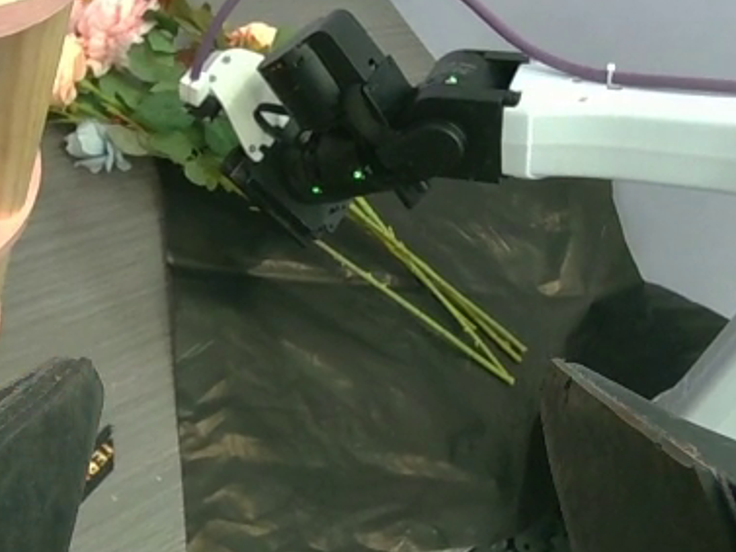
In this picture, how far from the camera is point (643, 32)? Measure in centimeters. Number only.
86.4
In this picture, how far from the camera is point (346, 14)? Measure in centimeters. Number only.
48.5
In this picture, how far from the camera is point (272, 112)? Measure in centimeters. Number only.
54.7
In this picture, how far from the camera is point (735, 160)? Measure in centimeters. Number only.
41.7
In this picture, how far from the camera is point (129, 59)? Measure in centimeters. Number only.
64.5
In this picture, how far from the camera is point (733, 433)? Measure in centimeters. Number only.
54.2
